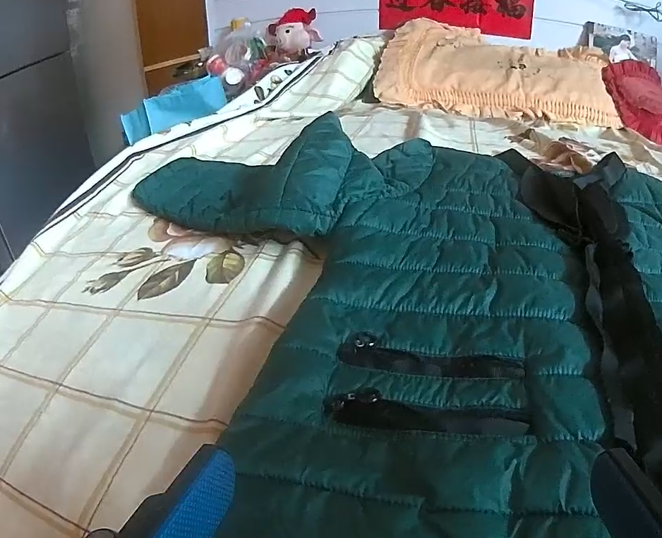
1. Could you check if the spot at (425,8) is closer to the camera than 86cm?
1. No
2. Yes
1
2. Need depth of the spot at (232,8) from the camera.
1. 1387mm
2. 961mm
1
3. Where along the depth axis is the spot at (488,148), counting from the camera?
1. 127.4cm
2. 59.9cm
2
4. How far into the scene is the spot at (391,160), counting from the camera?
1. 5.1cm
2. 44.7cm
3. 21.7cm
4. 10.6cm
2
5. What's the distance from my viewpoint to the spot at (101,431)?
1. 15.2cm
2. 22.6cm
2
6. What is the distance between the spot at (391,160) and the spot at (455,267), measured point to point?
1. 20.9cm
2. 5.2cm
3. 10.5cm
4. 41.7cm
1
